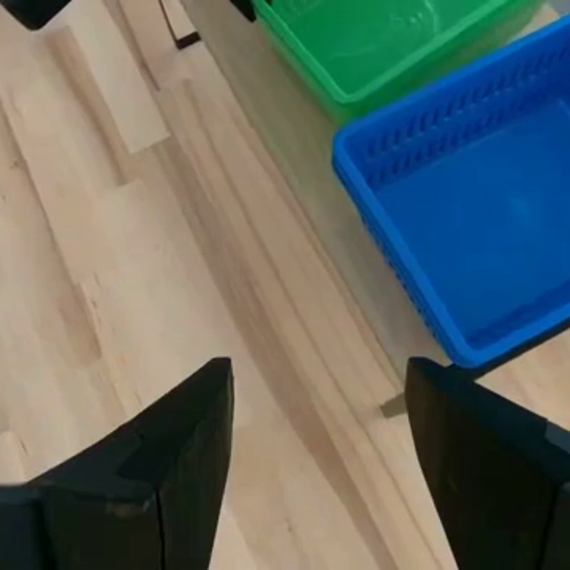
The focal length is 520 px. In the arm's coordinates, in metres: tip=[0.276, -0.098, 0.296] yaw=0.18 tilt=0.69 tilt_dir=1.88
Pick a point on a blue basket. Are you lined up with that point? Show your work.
Blue basket: at (550, 189)
Spot straight below the gripper: (334, 438)
Error right in the picture ≈ 0.116 m
Error up in the picture ≈ 0.117 m
Picture right, in the arm's axes = (cos(yaw), sin(yaw)) = (cos(0.18), sin(0.18)) = (0.984, 0.179)
Picture up, in the arm's axes = (-sin(yaw), cos(yaw)) = (-0.179, 0.984)
Move = error right × picture right + error up × picture up = 0.116 × (0.984, 0.179) + 0.117 × (-0.179, 0.984) = (0.093, 0.136) m
Goal = tip + move = (0.276, -0.098) + (0.093, 0.136) = (0.369, 0.038) m
Distance to move = √(0.093² + 0.136²) = 0.165 m
Lined up (within 0.02 m)? 0.165 ≥ 0.02, so no
